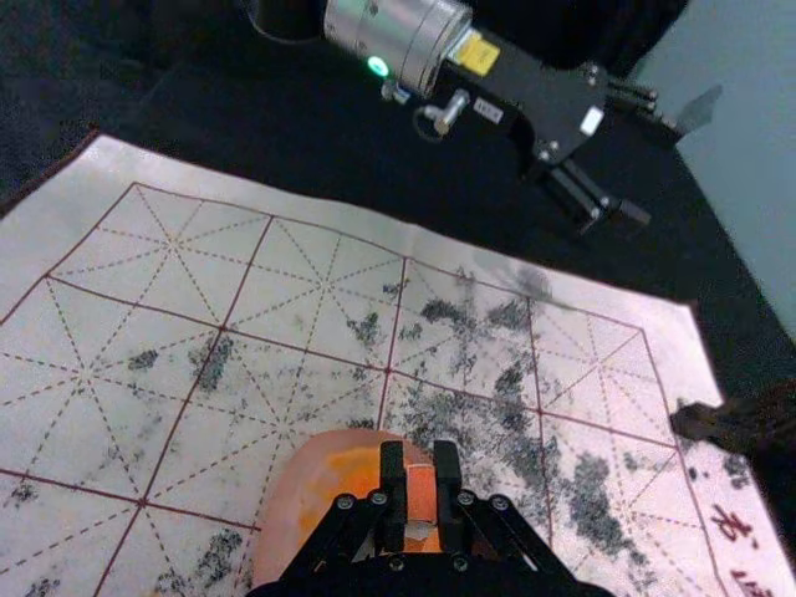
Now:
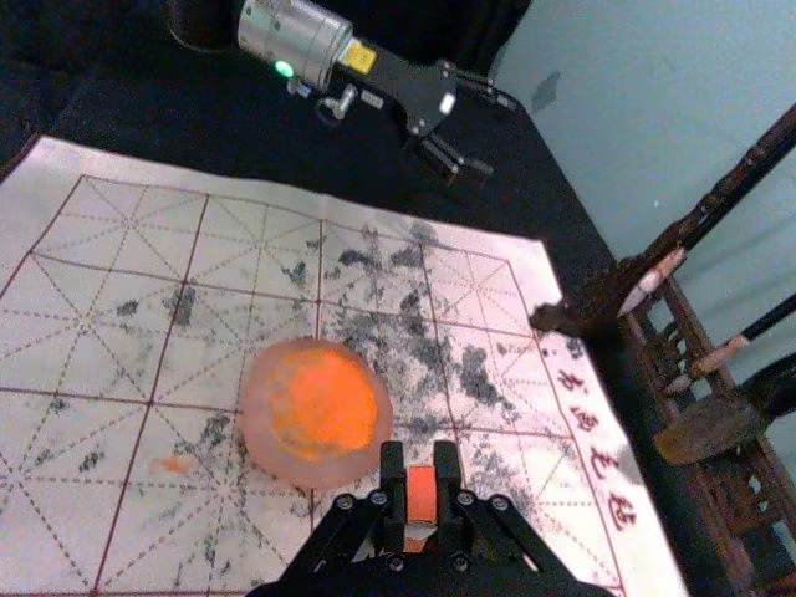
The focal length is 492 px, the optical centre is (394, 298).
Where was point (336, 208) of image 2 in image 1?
[425, 243]
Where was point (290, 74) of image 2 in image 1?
[385, 73]
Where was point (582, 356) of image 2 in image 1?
[748, 485]
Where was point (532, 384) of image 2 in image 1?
[675, 525]
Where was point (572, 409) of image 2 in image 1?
[735, 575]
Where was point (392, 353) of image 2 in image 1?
[478, 456]
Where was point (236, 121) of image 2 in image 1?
[322, 129]
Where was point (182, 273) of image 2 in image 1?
[221, 315]
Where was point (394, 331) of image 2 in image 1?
[484, 422]
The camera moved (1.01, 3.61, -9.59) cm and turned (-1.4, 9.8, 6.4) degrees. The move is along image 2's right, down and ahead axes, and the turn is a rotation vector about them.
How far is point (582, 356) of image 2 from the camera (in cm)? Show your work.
In image 1: (748, 485)
Lens distortion: small
Without the rotation = (748, 485) rotated by (1.4, -9.8, -6.4) degrees = (647, 422)
Disparity in y = 422 - 356 = 66 px
Pixels from centre = 422 - 298 = 124 px
Depth = (focal length * move down - pixels from centre * move ahead) / disparity = (492 * 3.61 - 124 * (-9.59)) / 66 = (1776.12 - (-1189.16)) / 66 = 2965.28 / 66 = 44.9 cm
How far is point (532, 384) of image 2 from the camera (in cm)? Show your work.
In image 1: (675, 525)
Lens distortion: small
Without the rotation = (675, 525) rotated by (1.4, -9.8, -6.4) degrees = (591, 468)
Disparity in y = 468 - 384 = 84 px
Pixels from centre = 468 - 298 = 170 px
Depth = (focal length * move down - pixels from centre * move ahead) / disparity = (492 * 3.61 - 170 * (-9.59)) / 84 = (1776.12 - (-1630.3)) / 84 = 3406.42 / 84 = 40.6 cm
